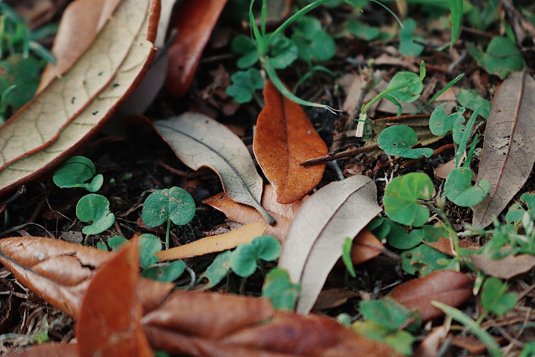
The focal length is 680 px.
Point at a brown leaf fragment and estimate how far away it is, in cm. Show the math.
Pixel: (287, 147)
Edge pixels: (269, 81), (299, 197)
Size in the image = sqrt((299 - 269)**2 + (197 - 81)**2) = 120 px
Real size ~ 4.7 cm
Depth = focal length * real size / size in the image = 680 * 4.7 / 120 = 26.6 cm
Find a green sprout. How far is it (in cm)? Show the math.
Pixel: (168, 209)
Edge pixels: (141, 216), (194, 201)
Size in the image = sqrt((194 - 141)**2 + (216 - 201)**2) = 55 px
Real size ~ 2.1 cm
Depth = focal length * real size / size in the image = 680 * 2.1 / 55 = 26.0 cm
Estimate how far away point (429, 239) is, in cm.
24.0
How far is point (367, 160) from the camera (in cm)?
26.9
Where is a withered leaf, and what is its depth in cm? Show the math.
Pixel: (325, 233)
Edge pixels: (296, 308), (361, 176)
Size in the image = sqrt((361 - 296)**2 + (308 - 176)**2) = 147 px
Real size ~ 5.1 cm
Depth = focal length * real size / size in the image = 680 * 5.1 / 147 = 23.6 cm
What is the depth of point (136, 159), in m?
0.295
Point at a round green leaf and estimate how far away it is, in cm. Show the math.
Pixel: (408, 198)
Edge pixels: (401, 223), (416, 172)
Size in the image = sqrt((416 - 401)**2 + (223 - 172)**2) = 53 px
Real size ~ 1.9 cm
Depth = focal length * real size / size in the image = 680 * 1.9 / 53 = 24.4 cm
